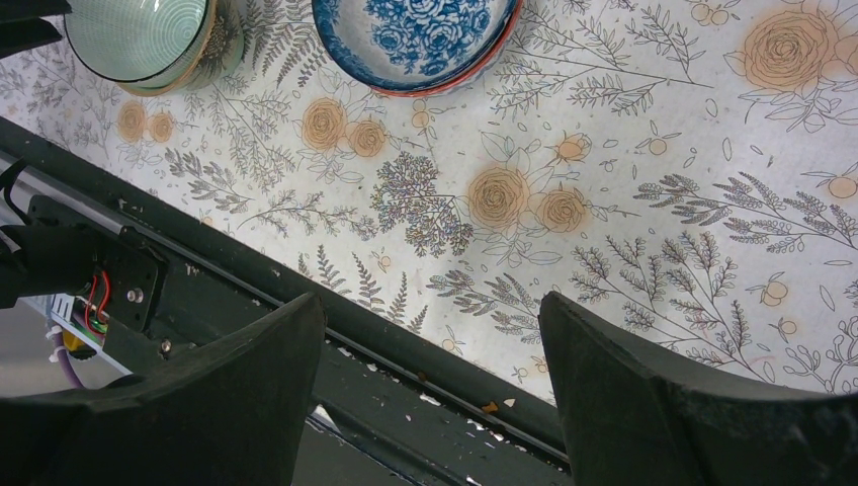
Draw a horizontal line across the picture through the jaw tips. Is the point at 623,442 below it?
Yes.
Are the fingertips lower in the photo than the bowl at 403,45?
Yes.
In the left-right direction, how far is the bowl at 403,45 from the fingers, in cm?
Left 1.8cm.
